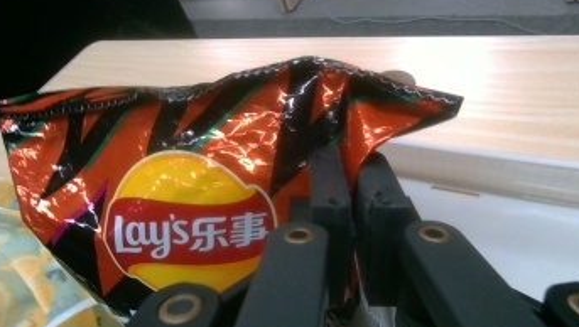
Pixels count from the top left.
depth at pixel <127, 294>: 115 mm
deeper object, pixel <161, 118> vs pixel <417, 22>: Pixel <417, 22>
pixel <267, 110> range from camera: 111 mm
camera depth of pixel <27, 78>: 1131 mm
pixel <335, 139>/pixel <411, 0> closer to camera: Pixel <335, 139>
